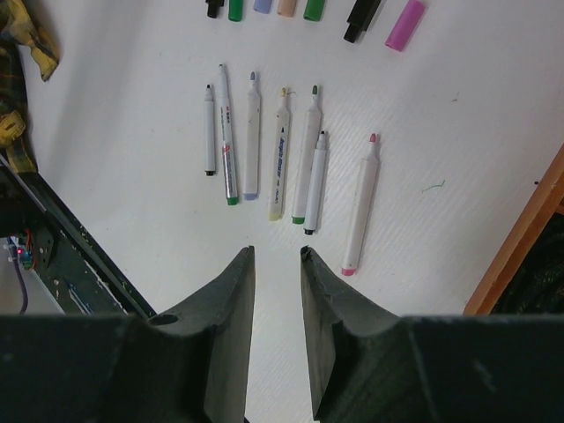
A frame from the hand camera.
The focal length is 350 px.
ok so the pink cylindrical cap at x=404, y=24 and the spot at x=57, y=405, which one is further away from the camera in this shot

the pink cylindrical cap at x=404, y=24

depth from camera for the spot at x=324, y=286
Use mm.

99 millimetres

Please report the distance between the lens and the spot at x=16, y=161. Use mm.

530 millimetres

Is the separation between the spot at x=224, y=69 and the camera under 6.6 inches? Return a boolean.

false

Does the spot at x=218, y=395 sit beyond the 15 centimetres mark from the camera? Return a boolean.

false

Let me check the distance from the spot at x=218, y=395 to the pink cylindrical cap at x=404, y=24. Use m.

0.248 metres

